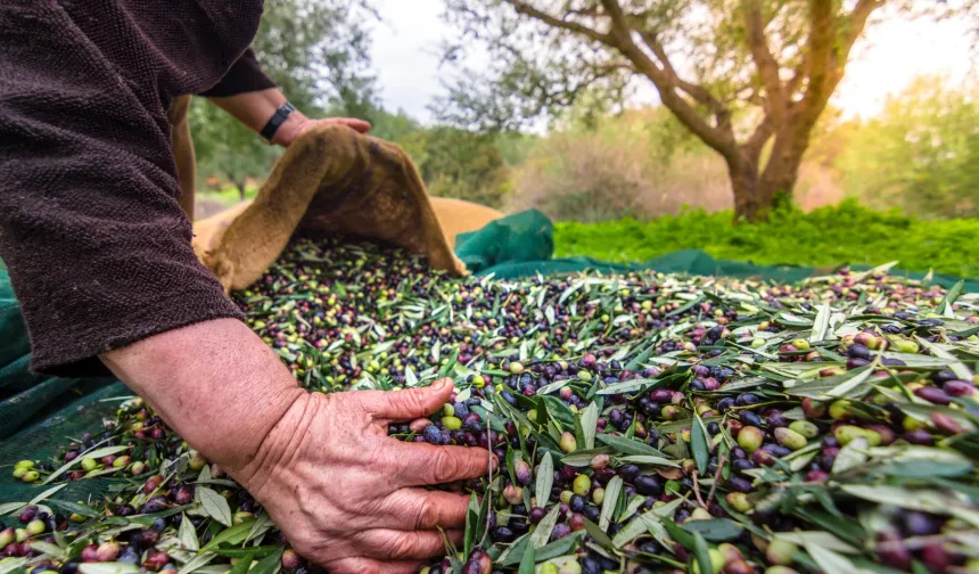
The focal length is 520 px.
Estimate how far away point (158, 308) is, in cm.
44.5
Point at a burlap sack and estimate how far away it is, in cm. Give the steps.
Location: (326, 204)
Endpoints: (196, 234), (424, 186)
Span in the image = sqrt((424 - 196)^2 + (234 - 186)^2) = 233 px
True span ≈ 42.0 cm
Distance = focal length * true span / span in the image = 520 * 42.0 / 233 = 93.7 cm
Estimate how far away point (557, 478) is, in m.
0.494
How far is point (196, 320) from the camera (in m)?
0.458
